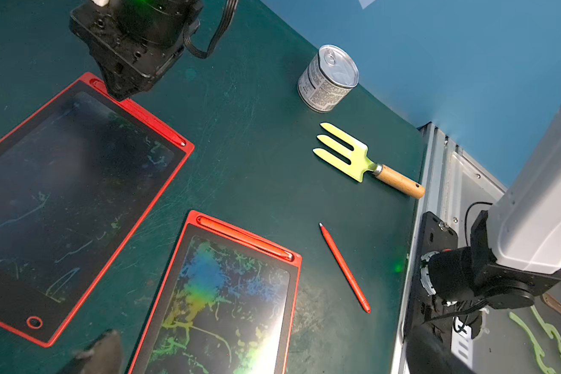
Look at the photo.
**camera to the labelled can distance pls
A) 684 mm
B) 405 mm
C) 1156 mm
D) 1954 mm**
B) 405 mm

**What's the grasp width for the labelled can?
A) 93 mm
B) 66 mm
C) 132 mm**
A) 93 mm

